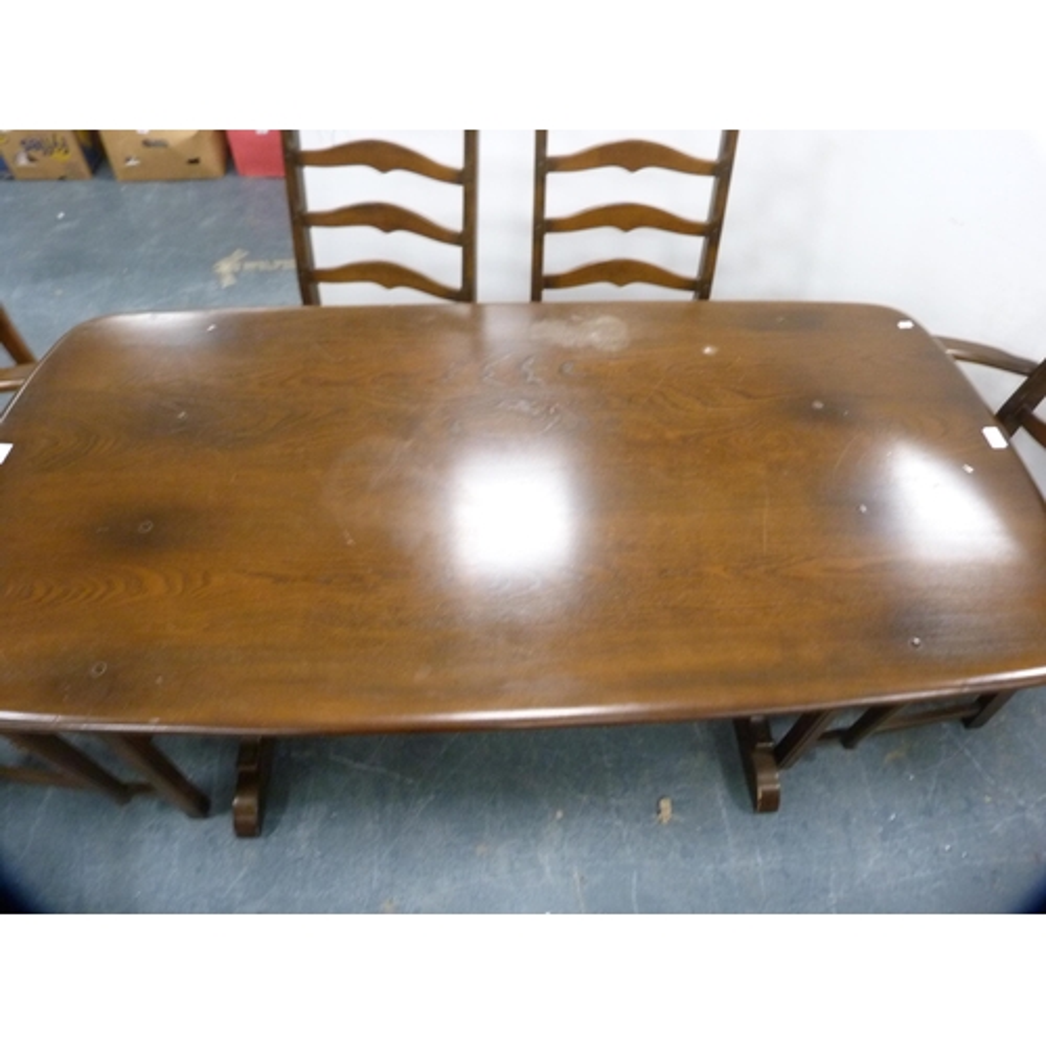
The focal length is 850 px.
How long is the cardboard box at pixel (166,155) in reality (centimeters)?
close to 46.4 cm
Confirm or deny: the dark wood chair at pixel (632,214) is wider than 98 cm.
No
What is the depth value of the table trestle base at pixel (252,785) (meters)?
Depth: 1.783 m.
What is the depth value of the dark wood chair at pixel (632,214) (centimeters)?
Roughly 180.0 cm.
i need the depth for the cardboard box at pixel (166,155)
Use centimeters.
About 324.1 cm from the camera.
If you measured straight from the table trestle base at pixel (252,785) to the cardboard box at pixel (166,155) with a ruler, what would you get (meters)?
About 2.561 m.
